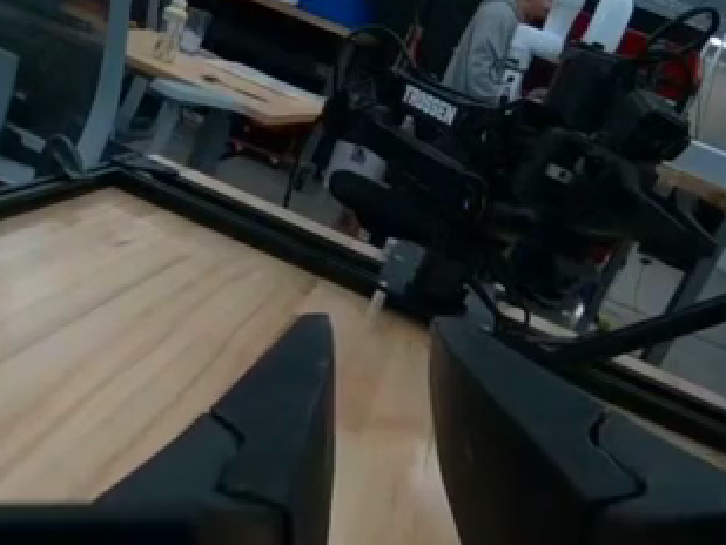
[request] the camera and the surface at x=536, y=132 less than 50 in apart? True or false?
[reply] true
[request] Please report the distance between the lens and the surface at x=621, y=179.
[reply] approx. 584 mm
